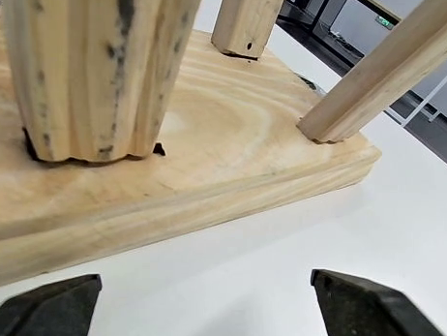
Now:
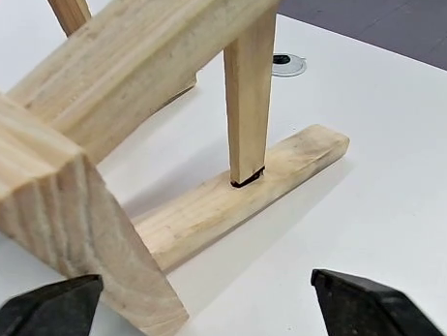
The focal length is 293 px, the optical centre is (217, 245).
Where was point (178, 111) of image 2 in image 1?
hidden
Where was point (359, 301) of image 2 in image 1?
on the gripper
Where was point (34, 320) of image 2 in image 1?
on the gripper
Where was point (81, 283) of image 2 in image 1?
on the gripper
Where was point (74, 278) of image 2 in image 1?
on the gripper
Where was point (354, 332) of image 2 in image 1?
on the gripper
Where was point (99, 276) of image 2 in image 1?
on the gripper
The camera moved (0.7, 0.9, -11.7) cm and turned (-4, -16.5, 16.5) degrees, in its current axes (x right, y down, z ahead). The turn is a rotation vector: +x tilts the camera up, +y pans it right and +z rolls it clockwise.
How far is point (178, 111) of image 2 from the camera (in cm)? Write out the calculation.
Same point in image 1: hidden, so can't triangulate
Estimated depth: about 32.9 cm
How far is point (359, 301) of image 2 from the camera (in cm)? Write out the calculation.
Same point in image 1: it moves with the camera, so can't triangulate
Estimated depth: about 7.4 cm
